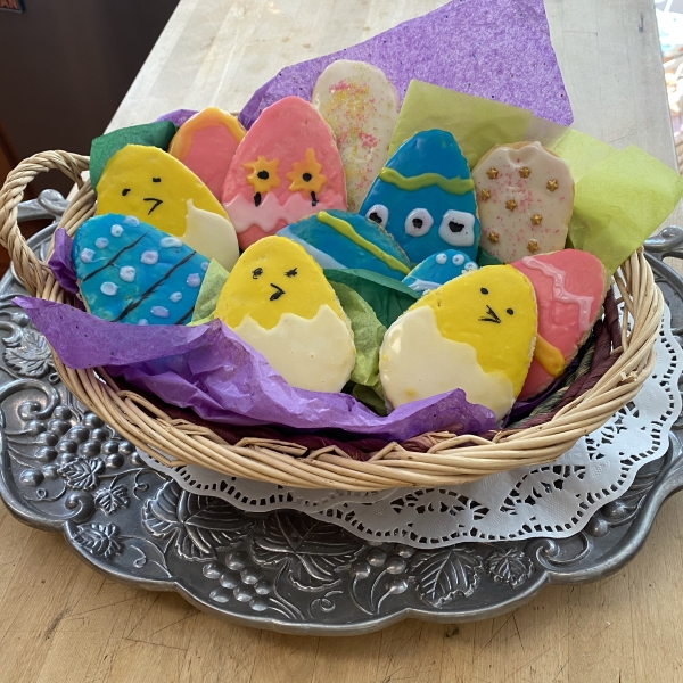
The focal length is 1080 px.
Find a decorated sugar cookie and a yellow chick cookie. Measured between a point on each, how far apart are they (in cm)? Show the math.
Decorated sugar cookie: at (463, 340), depth ≈ 51.4 cm
Yellow chick cookie: at (289, 314), depth ≈ 51.6 cm
Difference across the image ≈ 8.4 cm
Depth difference = 51.6 − 51.4 = 0.2 cm
Distance = √(difference across the image² + depth difference²) = √(8.4² + 0.2²) = 8.4 cm
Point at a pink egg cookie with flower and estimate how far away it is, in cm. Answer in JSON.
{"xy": [282, 171], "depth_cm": 59.0}
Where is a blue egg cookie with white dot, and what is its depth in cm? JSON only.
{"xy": [136, 271], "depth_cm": 54.2}
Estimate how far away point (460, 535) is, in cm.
50.7
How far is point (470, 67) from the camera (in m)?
0.612
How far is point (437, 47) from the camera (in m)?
0.611
